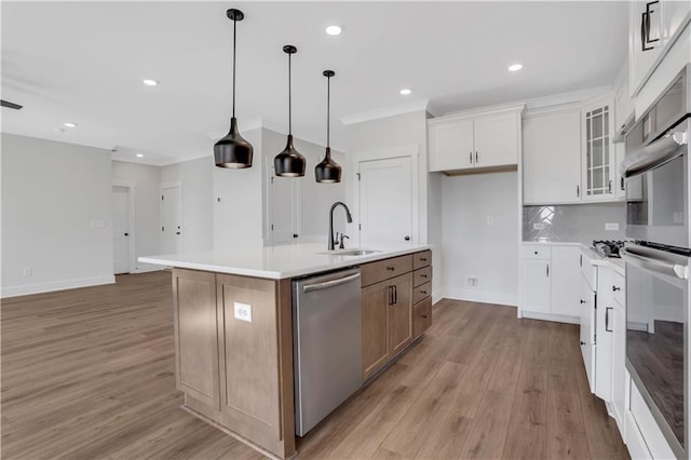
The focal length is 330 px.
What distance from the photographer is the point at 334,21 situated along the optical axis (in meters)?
2.44

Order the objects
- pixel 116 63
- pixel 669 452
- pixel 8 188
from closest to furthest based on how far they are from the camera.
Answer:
pixel 669 452 → pixel 116 63 → pixel 8 188

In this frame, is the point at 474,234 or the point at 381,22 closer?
the point at 381,22

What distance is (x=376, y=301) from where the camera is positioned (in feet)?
7.54

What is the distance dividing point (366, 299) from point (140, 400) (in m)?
1.63

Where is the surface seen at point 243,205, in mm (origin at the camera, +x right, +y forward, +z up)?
(-1595, 5145, 380)

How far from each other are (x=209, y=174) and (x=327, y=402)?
628 cm

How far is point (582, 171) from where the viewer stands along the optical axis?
361 centimetres

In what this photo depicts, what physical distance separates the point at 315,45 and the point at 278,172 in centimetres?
114

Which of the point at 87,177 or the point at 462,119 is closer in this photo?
the point at 462,119

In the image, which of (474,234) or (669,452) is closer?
(669,452)

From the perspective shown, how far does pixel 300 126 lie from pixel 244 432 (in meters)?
4.34

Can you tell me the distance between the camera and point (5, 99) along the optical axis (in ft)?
12.9

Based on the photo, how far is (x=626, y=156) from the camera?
5.06 feet

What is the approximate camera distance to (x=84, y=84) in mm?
3516

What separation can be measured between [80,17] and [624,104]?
4373 mm

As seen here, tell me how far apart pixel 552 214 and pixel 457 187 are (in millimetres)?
1203

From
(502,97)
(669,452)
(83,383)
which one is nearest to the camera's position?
(669,452)

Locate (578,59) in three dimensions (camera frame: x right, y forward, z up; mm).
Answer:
(2151, 3043, 1572)

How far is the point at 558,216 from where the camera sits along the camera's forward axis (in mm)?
3998

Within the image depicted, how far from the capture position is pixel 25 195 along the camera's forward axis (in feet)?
17.3

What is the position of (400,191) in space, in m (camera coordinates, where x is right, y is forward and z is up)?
(0.71, 4.29, 0.50)

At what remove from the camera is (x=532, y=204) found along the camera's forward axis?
155 inches
